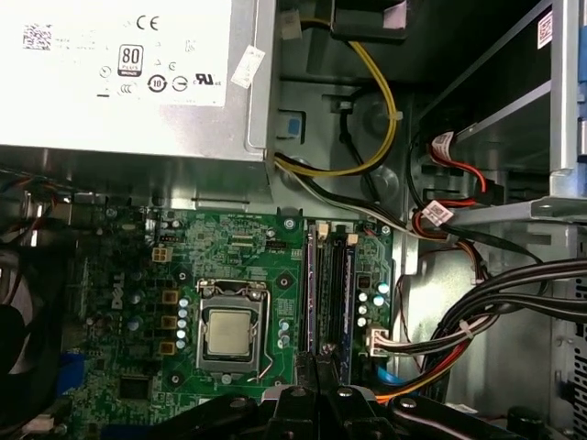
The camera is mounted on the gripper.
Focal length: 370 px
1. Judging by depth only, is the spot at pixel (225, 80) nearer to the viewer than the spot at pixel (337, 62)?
Yes.
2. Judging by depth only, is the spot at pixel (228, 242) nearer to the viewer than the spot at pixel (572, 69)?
No.
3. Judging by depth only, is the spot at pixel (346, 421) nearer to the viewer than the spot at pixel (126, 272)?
Yes.
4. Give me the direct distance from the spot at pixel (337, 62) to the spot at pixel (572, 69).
152 mm.
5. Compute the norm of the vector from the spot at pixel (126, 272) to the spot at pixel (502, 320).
299 mm.
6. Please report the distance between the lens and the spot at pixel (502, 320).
295 mm.
